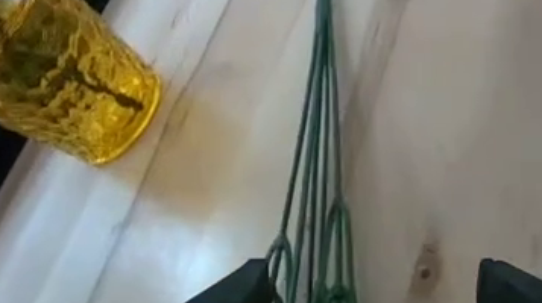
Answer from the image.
Holding the camera still, in which sideways direction must the yellow vase at column 38, row 61 be moved to be centred in the image?
Right
Based on this camera view, which vertical direction (down or up) decreases the gripper's distance from the yellow vase at column 38, row 61?
Up
